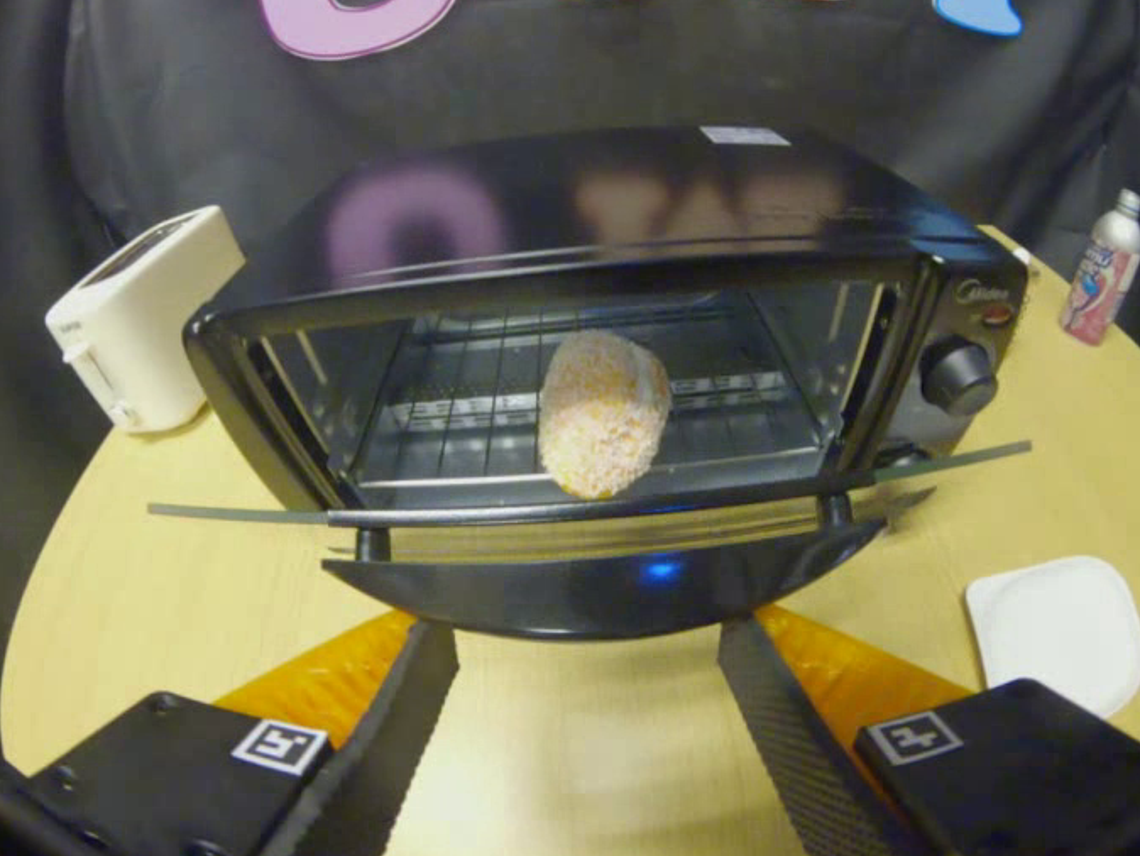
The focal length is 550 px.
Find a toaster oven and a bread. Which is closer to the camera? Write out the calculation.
Toaster oven: at (731, 244), depth ≈ 17.5 cm
Bread: at (604, 393), depth ≈ 22.8 cm
Depths: 17.5 < 22.8
Closer: toaster oven
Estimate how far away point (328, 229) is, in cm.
21.7
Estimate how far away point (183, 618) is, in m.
0.260
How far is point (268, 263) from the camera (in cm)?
19.5
